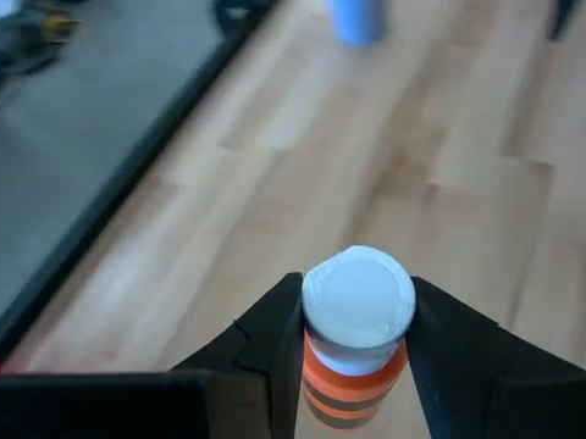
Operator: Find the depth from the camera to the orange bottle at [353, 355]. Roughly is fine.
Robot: 89 mm
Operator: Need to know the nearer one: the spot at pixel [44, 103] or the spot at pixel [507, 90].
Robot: The spot at pixel [507, 90]
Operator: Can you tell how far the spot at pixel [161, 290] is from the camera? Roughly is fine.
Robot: 341 mm
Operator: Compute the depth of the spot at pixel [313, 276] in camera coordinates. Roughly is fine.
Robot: 96 mm
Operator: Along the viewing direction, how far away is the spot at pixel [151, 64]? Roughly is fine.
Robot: 2125 mm
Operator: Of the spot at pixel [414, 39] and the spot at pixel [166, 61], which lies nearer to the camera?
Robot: The spot at pixel [414, 39]
